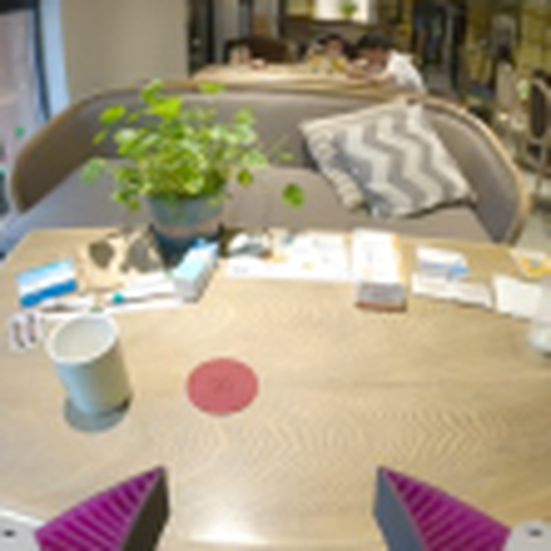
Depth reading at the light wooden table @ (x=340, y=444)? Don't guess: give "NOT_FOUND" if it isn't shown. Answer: 459 millimeters.
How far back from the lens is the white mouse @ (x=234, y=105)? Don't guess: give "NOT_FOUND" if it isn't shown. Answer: NOT_FOUND
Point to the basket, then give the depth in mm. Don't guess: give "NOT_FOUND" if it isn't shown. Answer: NOT_FOUND
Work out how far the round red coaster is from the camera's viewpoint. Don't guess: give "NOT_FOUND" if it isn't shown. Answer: 521 millimeters.
